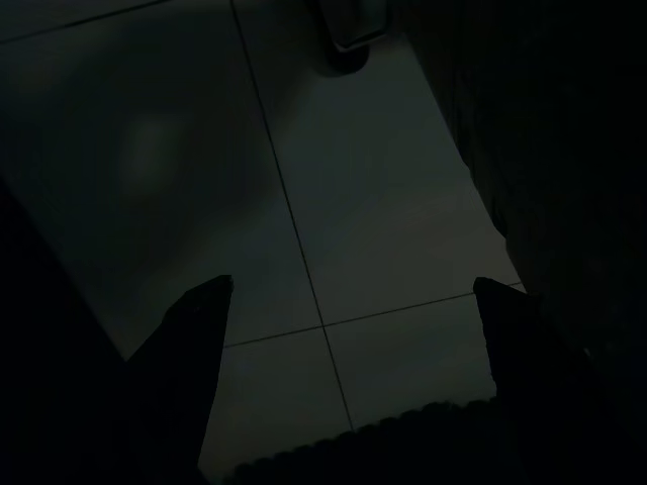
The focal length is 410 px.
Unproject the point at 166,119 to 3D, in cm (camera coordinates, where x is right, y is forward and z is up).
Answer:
(-18.9, 48.4, 14.9)

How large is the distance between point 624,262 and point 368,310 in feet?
1.975

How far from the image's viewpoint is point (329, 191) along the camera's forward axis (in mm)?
544

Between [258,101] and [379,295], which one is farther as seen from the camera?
[379,295]

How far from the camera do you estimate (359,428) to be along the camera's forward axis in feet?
2.626

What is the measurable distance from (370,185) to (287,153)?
0.118 meters

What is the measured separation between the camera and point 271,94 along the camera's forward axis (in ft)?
1.563

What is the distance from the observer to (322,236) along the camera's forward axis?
579 mm

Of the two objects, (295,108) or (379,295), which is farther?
(379,295)

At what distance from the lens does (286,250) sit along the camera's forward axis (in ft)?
1.934

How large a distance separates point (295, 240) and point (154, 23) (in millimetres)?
313

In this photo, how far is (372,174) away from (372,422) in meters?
0.519

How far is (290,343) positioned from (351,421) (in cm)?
23.9

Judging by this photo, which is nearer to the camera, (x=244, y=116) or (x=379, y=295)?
(x=244, y=116)

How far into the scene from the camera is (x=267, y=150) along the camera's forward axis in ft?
1.683

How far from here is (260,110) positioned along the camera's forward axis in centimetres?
48.8

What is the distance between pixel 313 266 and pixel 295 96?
0.799 ft

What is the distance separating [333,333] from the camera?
2.220 ft

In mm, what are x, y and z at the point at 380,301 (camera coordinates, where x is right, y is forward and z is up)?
(91, 648, -93)

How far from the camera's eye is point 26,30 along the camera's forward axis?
16.55 inches

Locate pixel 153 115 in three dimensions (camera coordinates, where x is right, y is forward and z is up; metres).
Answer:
(-0.204, 0.480, 0.152)
